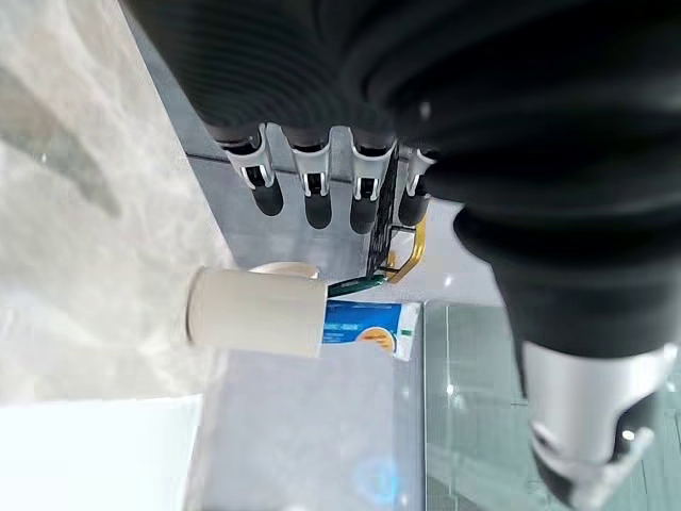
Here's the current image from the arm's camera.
Operator: Please tell me the depth of point (413, 98) as seen from the camera. Use inches.
Robot: about 2.4 inches
Operator: distance from point (508, 204) to point (632, 298) in inches?
Robot: about 1.2 inches
Operator: Straight-line distance, point (604, 330) to point (413, 98) in inches?
Robot: about 2.5 inches
